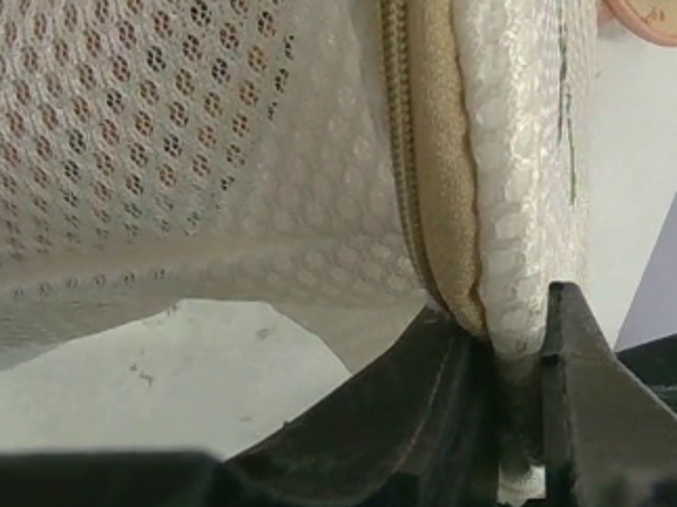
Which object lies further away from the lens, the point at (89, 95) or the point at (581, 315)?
the point at (89, 95)
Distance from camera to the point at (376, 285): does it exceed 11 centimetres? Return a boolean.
true
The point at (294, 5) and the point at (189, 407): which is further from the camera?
the point at (189, 407)
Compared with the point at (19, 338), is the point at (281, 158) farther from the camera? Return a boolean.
false
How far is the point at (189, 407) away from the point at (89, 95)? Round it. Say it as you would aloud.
twenty-seven centimetres
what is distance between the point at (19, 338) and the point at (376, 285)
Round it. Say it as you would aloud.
nine centimetres
